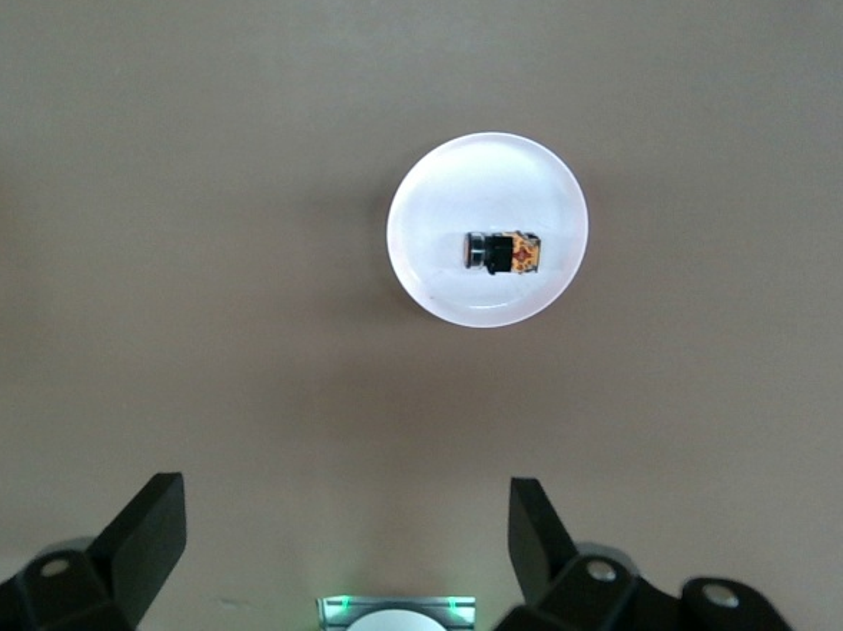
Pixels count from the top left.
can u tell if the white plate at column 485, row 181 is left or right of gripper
right
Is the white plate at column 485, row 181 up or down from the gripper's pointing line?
up
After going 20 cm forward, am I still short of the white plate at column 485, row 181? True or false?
true
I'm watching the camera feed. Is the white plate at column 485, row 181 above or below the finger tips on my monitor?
above
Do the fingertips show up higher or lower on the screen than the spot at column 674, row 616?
higher
